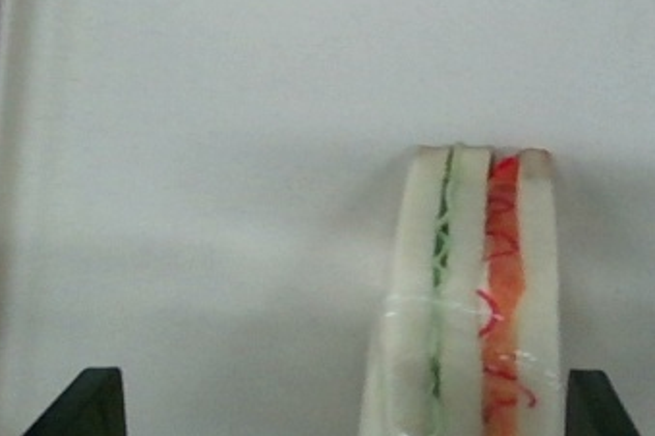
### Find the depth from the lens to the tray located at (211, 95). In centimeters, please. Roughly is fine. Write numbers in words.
Twenty-six centimetres.

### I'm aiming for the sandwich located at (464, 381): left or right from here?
Right.

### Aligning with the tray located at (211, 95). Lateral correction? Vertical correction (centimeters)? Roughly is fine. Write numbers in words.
Left six centimetres, up five centimetres.

